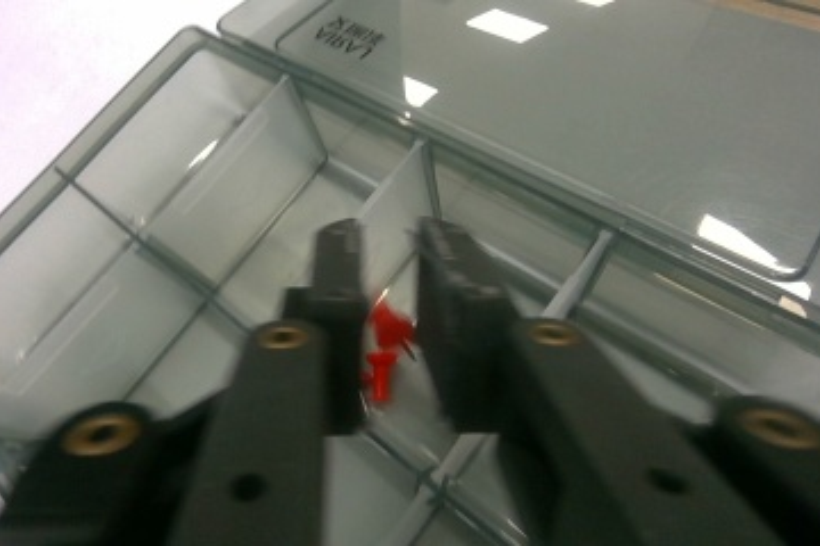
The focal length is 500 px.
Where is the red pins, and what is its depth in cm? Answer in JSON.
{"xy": [383, 346], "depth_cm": 14.3}
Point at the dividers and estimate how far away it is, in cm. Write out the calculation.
Location: (269, 180)
Opposite edges: (182, 256), (306, 120)
Size in the image = sqrt((306 - 182)**2 + (256 - 120)**2) = 184 px
Physical size ~ 5.8 cm
Depth = focal length * physical size / size in the image = 500 * 5.8 / 184 = 15.8 cm
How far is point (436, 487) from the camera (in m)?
0.127
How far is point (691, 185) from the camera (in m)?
0.145
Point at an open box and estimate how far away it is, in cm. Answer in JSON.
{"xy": [99, 244], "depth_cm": 17.9}
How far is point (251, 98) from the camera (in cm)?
19.4
